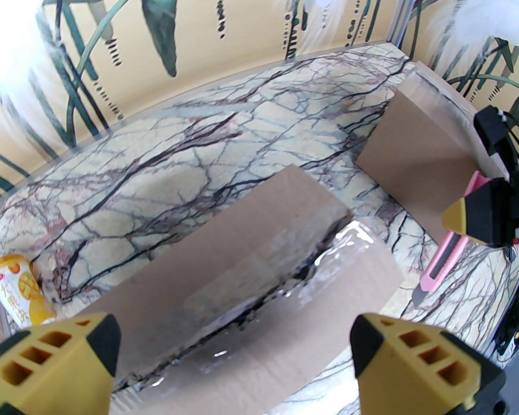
[request] On which side should I place a label so it stays clear of the yellow drink cup at (20, 291), left or right? Format: JSON
[reply] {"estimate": "right"}
[request] Sweeping your eyes across this photo in one direction, from which side, right or left, should you start so that the yellow drink cup at (20, 291) is seen before the pink utility knife at (445, 260)? Format: JSON
[reply] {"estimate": "left"}
[request] Pushing it away from the image centre, which direction does the pink utility knife at (445, 260) go: right or left? Format: JSON
[reply] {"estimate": "right"}
